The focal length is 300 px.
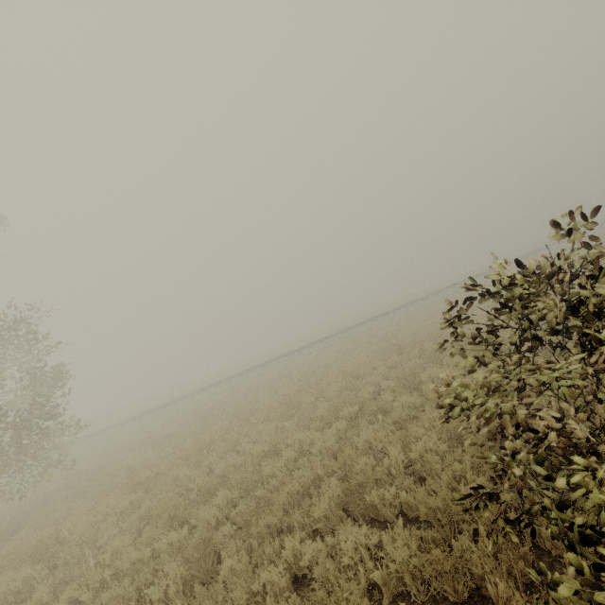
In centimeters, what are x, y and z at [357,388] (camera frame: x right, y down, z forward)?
(196, 303, 1072)

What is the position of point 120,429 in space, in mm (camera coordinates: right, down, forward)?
(-14015, 9792, 23297)

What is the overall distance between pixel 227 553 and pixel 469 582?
360 centimetres

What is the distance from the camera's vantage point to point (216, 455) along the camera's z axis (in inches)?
373

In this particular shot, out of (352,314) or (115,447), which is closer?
(115,447)

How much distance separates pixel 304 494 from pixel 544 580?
11.9 ft

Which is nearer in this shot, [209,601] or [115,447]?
[209,601]

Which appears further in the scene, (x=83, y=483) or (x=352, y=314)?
(x=352, y=314)

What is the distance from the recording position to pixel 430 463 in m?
5.01

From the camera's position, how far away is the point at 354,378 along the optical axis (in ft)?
40.4

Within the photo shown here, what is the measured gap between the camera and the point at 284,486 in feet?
17.0

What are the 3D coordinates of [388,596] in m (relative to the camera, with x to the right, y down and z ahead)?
(0.95, 3.24, 3.32)

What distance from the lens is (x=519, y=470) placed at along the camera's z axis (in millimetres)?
2379

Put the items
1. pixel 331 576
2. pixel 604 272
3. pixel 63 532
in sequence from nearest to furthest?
pixel 604 272 < pixel 331 576 < pixel 63 532

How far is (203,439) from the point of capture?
37.0 ft

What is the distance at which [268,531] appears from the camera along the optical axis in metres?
4.73

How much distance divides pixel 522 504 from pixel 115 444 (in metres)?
21.4

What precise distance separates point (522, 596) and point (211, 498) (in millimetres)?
6107

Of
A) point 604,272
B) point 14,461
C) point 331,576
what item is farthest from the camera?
point 14,461

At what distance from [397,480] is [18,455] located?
13.0m

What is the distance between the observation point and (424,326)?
681 inches
